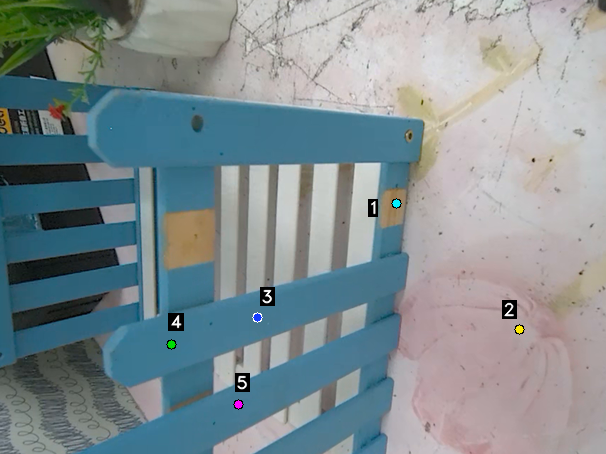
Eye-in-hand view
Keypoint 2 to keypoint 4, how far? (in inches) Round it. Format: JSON {"result_in": 7}
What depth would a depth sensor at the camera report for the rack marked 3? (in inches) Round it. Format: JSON {"result_in": 8}
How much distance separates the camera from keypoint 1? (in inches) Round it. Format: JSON {"result_in": 11}
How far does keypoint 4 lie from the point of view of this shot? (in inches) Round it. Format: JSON {"result_in": 7}
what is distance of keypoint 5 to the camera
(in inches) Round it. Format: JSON {"result_in": 8}
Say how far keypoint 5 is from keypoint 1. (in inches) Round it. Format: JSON {"result_in": 5}
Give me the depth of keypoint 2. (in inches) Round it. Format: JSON {"result_in": 9}
